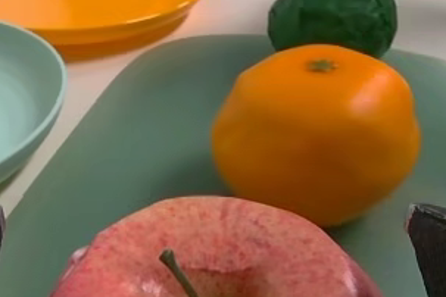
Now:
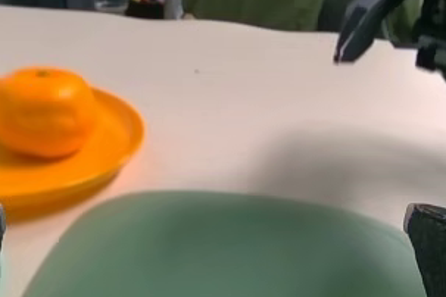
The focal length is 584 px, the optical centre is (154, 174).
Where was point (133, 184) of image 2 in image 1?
[194, 28]
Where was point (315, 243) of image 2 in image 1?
hidden
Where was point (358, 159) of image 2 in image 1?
[434, 11]
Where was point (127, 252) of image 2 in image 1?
[186, 80]
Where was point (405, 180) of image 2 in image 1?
out of view
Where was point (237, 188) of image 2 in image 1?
hidden
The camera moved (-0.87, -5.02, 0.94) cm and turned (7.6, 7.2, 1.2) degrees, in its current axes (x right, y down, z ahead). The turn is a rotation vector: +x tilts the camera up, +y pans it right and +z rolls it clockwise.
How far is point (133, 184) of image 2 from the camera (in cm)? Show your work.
In image 1: (194, 28)
Lens distortion: small
Corrected for the turn = (194, 28) rotated by (-7.6, -7.2, -1.2) degrees = (118, 108)
Parallax in y = 108 − 184 = -76 px
Pixels from centre = 108 − 174 = -66 px
Depth = (focal length × move down − pixels from centre × move ahead) ÷ parallax = (584 × (-5.02) − (-66) × 0.94) ÷ (-76) = (-2931.68 − (-62.04)) ÷ (-76) = -2869.64 ÷ (-76) = 37.8 cm
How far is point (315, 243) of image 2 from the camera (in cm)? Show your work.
In image 1: hidden, so can't triangulate
Estimated depth ≈ 32.1 cm
